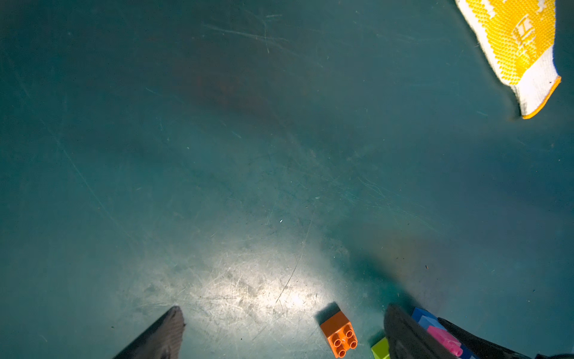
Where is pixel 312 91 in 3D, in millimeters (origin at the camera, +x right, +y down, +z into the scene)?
(28, -89, 196)

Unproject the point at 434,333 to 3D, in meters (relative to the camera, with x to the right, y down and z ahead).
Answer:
(0.190, 0.169, 0.251)

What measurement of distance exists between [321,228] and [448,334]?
0.690 feet

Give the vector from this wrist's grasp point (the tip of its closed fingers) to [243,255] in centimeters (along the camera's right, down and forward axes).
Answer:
(-4.0, 1.1, 10.5)

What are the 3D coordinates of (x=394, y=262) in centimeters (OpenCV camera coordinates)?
(14.2, 8.8, 25.8)

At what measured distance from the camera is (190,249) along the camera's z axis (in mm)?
185

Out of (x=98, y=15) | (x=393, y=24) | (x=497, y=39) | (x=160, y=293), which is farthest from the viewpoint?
(x=497, y=39)

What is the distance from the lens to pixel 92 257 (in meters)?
0.164

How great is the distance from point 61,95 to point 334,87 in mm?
222

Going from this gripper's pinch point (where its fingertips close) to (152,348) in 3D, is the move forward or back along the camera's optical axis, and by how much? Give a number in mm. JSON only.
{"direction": "back", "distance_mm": 23}

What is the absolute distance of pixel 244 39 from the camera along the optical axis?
173 millimetres

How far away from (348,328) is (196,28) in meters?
0.311

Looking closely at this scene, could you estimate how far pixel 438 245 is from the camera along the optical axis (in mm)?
276

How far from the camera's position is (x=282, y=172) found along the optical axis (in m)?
0.199

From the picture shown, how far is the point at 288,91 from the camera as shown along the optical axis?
0.621ft

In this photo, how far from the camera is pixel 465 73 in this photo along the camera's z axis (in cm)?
24.5

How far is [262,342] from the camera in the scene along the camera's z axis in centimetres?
22.0

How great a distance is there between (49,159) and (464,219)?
454 millimetres

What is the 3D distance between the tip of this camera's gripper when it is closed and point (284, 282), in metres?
0.129

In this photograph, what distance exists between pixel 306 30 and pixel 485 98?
0.253m

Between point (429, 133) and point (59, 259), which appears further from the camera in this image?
point (429, 133)

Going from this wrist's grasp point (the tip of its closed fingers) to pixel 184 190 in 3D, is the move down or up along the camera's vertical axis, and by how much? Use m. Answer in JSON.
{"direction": "up", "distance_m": 0.049}

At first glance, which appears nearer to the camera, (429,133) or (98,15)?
(98,15)

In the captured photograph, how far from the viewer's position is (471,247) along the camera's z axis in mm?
297

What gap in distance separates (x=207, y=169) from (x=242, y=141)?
0.040 meters

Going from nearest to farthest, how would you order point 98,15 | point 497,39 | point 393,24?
point 98,15 < point 393,24 < point 497,39
